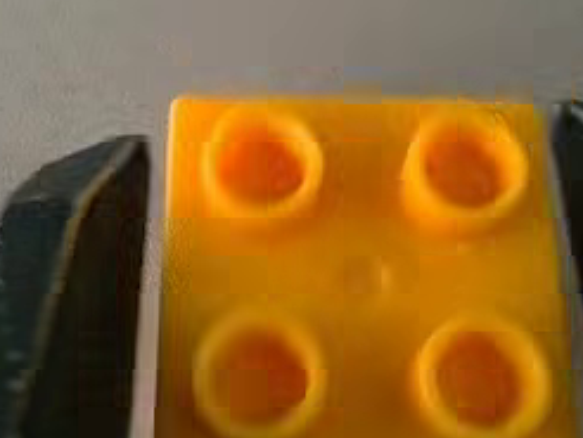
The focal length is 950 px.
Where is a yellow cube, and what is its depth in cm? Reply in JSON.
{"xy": [366, 342], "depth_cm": 8.0}
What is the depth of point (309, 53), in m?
0.118
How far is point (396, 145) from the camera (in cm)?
8.7
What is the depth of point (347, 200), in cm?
8.5
